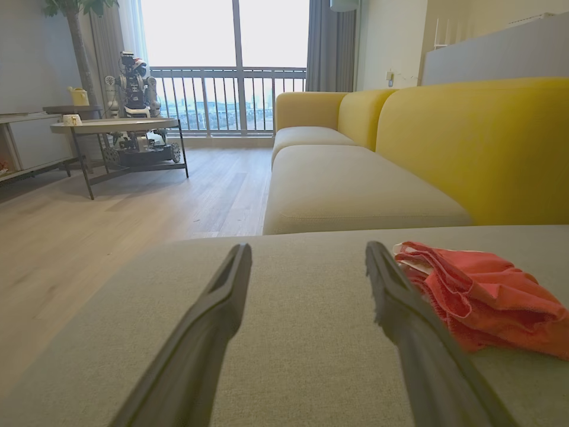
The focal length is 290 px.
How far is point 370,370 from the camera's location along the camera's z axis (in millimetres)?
257

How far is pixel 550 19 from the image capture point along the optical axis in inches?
33.63

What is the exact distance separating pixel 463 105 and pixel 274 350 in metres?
0.96

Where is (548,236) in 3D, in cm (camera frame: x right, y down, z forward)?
(49.8, 4.2, 49.6)

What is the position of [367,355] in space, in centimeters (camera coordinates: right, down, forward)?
(8.2, 14.0, 27.2)

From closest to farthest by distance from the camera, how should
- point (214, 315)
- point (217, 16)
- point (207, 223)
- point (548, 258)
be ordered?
point (214, 315)
point (548, 258)
point (207, 223)
point (217, 16)

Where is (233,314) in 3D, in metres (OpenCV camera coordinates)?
(-0.014, 0.028, 0.080)

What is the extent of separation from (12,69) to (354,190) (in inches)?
119.44

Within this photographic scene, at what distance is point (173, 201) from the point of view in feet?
6.38

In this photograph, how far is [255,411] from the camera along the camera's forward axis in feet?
0.76

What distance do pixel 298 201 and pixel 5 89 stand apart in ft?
9.36

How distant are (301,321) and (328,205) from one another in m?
0.48

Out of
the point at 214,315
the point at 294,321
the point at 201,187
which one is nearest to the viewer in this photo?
the point at 214,315

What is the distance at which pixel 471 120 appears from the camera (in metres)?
0.82

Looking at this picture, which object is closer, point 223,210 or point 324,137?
point 223,210

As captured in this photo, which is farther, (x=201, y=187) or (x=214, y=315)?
(x=201, y=187)

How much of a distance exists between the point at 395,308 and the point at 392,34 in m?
2.75

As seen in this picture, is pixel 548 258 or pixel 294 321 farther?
pixel 548 258

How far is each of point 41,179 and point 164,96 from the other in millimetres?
1984

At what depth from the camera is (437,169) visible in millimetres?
1005

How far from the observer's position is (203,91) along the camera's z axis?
3.94m

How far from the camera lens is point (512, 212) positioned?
69.9cm

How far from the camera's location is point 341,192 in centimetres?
83.1
